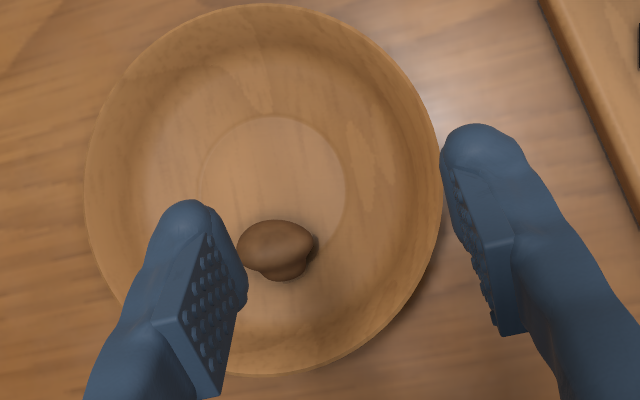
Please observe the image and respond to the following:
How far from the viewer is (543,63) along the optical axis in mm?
278

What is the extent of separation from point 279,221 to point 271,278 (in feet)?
0.09

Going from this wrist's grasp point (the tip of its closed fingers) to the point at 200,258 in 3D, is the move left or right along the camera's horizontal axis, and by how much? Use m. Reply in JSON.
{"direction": "left", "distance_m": 0.029}

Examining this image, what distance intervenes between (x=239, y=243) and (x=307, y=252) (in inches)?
1.29

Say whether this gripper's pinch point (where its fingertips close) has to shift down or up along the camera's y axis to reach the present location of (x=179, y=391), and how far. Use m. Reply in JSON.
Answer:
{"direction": "down", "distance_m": 0.031}

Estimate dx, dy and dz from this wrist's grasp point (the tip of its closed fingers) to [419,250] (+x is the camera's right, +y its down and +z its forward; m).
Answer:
(0.039, 0.017, 0.114)

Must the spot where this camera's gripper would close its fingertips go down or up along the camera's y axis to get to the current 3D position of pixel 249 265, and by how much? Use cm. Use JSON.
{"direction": "down", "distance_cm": 2.6}

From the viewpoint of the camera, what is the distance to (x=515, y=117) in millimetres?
279

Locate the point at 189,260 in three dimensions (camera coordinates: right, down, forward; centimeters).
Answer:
(-2.7, 1.3, 11.9)

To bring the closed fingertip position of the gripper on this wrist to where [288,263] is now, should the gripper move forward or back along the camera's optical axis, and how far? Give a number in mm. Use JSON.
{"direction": "forward", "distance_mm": 133}

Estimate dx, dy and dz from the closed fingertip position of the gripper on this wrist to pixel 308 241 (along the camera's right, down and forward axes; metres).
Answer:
(-0.010, 0.015, 0.134)

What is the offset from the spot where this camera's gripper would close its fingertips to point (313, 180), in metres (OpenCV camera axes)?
(-0.007, -0.015, 0.154)

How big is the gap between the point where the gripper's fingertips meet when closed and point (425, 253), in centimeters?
11.9

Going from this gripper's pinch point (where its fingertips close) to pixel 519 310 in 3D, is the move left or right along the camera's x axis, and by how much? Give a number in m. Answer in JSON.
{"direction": "right", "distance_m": 0.031}

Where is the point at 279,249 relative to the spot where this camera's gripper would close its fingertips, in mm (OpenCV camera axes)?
(-23, 18, 129)

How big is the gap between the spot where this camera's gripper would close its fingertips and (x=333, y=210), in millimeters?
152

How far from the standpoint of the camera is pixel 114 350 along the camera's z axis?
4.02 inches

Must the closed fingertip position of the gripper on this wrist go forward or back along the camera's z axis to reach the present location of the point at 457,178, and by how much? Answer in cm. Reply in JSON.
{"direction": "back", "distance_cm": 2.1}

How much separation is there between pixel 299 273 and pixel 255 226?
0.03 m

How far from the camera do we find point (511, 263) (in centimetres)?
9.5
